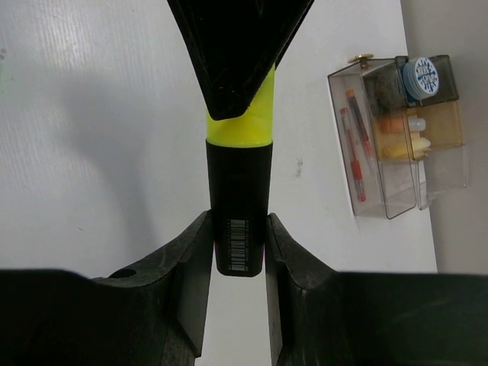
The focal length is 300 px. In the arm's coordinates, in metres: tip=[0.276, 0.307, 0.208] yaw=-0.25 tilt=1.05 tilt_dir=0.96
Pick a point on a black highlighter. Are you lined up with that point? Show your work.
Black highlighter: at (239, 191)
Where the gripper would land, going straight down: (238, 219)
Gap right in the image ≈ -0.010 m
Gap up in the image ≈ 0.013 m
Image right, in the arm's axes = (cos(yaw), sin(yaw)) = (cos(-0.25), sin(-0.25)) = (0.969, -0.247)
Image up, in the arm's axes = (-sin(yaw), cos(yaw)) = (0.247, 0.969)
Move = gap right × image right + gap up × image up = -0.010 × (0.969, -0.247) + 0.013 × (0.247, 0.969) = (-0.006, 0.015) m
Goal = tip + move = (0.276, 0.307) + (-0.006, 0.015) = (0.270, 0.322) m
Distance to move = √((-0.006)² + 0.015²) = 0.016 m
Lined up (within 0.02 m)? 0.016 < 0.02, so yes
